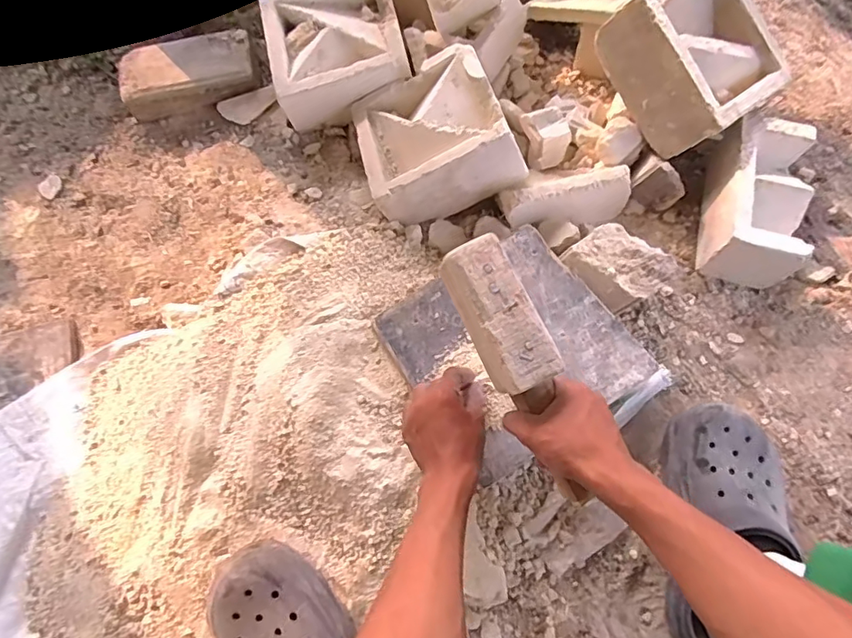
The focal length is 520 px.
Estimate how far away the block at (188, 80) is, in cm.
86.0
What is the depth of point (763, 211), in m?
0.66
